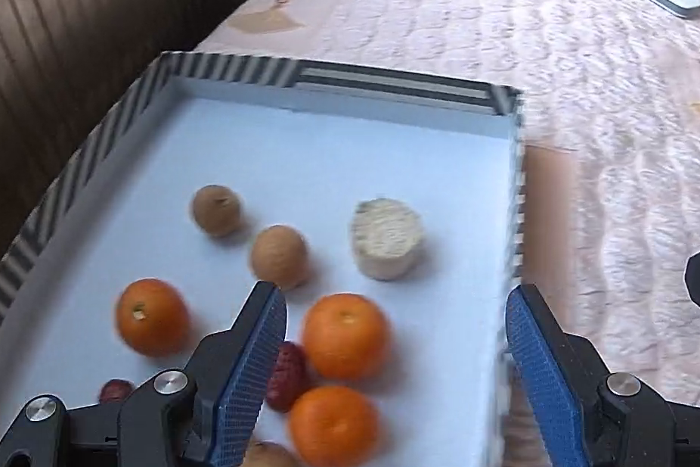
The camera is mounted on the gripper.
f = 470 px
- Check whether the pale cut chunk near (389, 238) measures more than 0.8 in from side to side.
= Yes
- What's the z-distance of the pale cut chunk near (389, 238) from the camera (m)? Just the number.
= 0.197
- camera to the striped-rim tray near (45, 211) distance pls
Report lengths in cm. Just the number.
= 18.6
